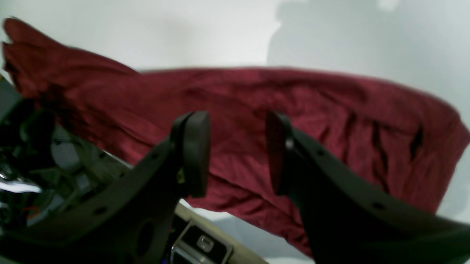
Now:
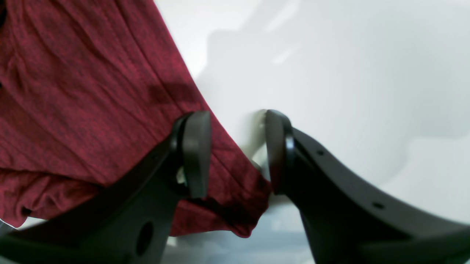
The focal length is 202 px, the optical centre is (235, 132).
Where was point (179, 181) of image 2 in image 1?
on the gripper
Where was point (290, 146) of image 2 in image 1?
on the gripper
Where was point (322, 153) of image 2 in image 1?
on the gripper
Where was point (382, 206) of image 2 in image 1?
on the gripper
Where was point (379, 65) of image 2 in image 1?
out of view
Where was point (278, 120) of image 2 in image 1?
on the gripper
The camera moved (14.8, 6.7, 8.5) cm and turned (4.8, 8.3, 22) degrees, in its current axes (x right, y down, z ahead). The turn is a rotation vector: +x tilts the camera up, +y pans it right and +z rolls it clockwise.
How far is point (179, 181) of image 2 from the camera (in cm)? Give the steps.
Same point in image 1: it moves with the camera, so can't triangulate
Depth by eye: about 8.9 cm
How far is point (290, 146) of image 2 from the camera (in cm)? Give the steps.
Same point in image 1: it moves with the camera, so can't triangulate
Depth by eye: about 8.1 cm
